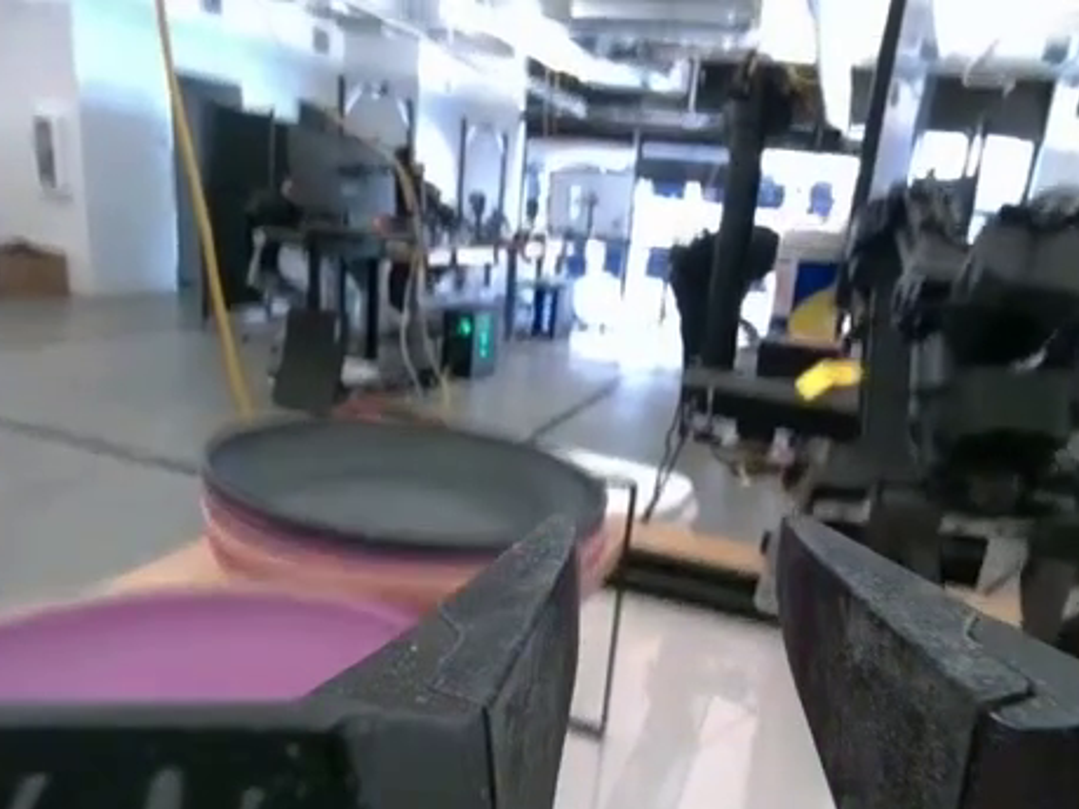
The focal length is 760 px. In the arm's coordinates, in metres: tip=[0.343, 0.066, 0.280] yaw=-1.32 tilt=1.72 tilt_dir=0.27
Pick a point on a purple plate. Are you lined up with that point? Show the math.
Purple plate: at (153, 647)
Going straight down, the gripper lands: below the image
Offset right in the image ≈ -0.174 m
Offset up in the image ≈ 0.156 m
Image right, in the arm's axes = (cos(yaw), sin(yaw)) = (cos(-1.32), sin(-1.32)) = (0.248, -0.969)
Image up, in the arm's axes = (-sin(yaw), cos(yaw)) = (0.969, 0.248)
Move = offset right × image right + offset up × image up = -0.174 × (0.248, -0.969) + 0.156 × (0.969, 0.248) = (0.108, 0.207) m
Target = tip + move = (0.343, 0.066) + (0.108, 0.207) = (0.451, 0.273) m
Length of the move = √(0.108² + 0.207²) = 0.233 m
Lined up (within 0.02 m)? 0.233 ≥ 0.02, so no
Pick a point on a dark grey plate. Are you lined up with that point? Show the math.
Dark grey plate: at (421, 490)
Going straight down, the gripper lands: below the image
Offset right in the image ≈ -0.110 m
Offset up in the image ≈ 0.299 m
Image right, in the arm's axes = (cos(yaw), sin(yaw)) = (cos(-1.32), sin(-1.32)) = (0.248, -0.969)
Image up, in the arm's axes = (-sin(yaw), cos(yaw)) = (0.969, 0.248)
Move = offset right × image right + offset up × image up = -0.110 × (0.248, -0.969) + 0.299 × (0.969, 0.248) = (0.262, 0.181) m
Target = tip + move = (0.343, 0.066) + (0.262, 0.181) = (0.605, 0.247) m
Length of the move = √(0.262² + 0.181²) = 0.318 m
Lined up (within 0.02 m)? 0.318 ≥ 0.02, so no
